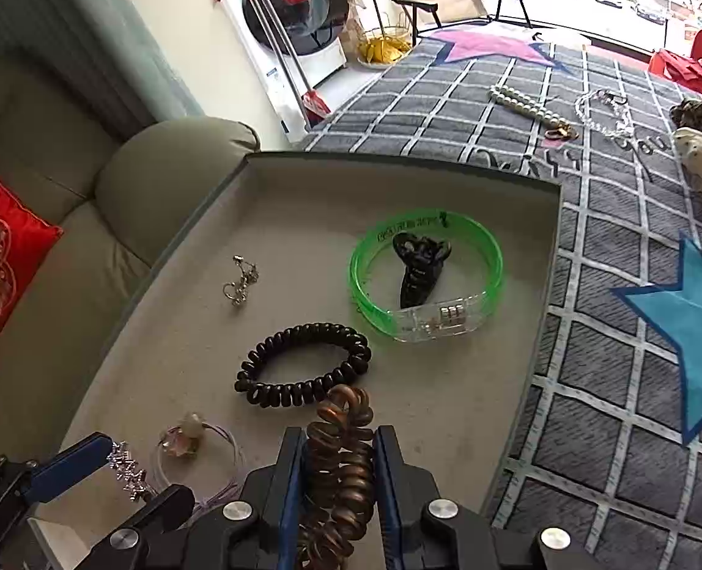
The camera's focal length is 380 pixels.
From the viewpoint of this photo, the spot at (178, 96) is 728 mm away.
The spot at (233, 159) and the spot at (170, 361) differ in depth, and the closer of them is the spot at (170, 361).
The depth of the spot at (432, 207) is 207 mm.
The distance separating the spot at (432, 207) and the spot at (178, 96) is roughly 789 mm.
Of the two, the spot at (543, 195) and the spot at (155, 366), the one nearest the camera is the spot at (543, 195).
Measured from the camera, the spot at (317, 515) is 94 mm away.
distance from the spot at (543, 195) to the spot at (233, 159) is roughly 406 mm
